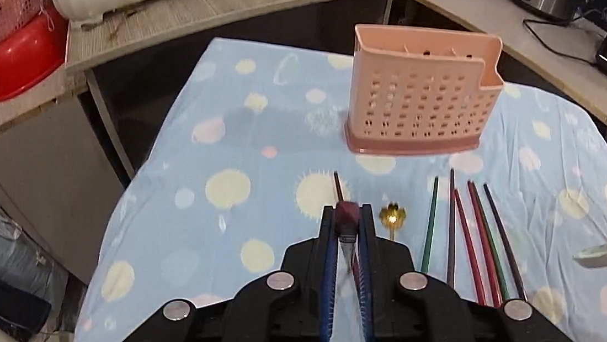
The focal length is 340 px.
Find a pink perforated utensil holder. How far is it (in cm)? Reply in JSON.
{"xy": [424, 90], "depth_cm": 36.7}
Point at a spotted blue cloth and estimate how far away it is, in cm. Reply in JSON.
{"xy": [234, 183], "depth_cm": 36.4}
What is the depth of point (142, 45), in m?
0.470
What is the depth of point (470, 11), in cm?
77.3
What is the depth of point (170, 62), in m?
0.899
